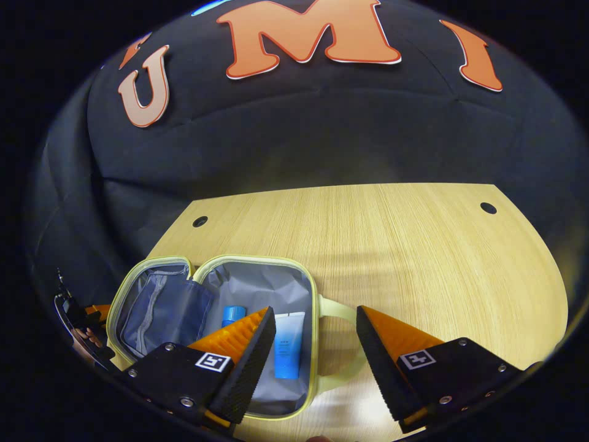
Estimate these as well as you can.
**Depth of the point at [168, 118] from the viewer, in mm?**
around 396 mm

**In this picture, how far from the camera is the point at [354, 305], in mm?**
around 278 mm

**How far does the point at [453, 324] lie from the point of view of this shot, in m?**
around 0.191 m

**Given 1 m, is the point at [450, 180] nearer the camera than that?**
yes

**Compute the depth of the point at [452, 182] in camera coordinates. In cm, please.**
around 43.9 cm

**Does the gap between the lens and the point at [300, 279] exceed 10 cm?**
yes

